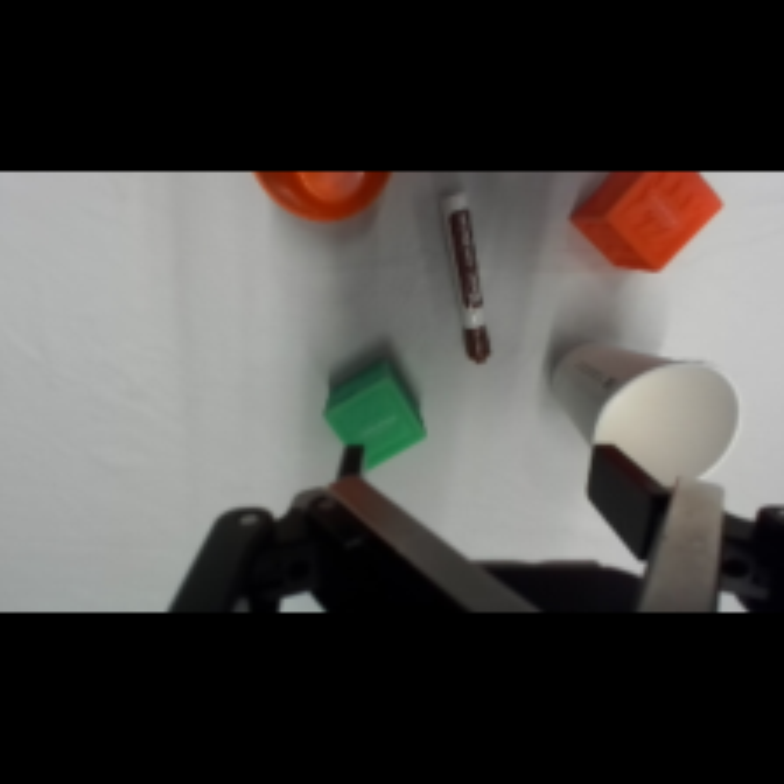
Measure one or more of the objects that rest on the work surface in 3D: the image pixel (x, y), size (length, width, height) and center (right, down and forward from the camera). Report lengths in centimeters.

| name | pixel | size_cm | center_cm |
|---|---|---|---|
| brown marker | [456, 208] | [12.1, 2.0, 1.8] | [5.6, -8.1, 31.6] |
| green block | [376, 411] | [6.3, 5.9, 4.9] | [-1.2, 1.3, 32.8] |

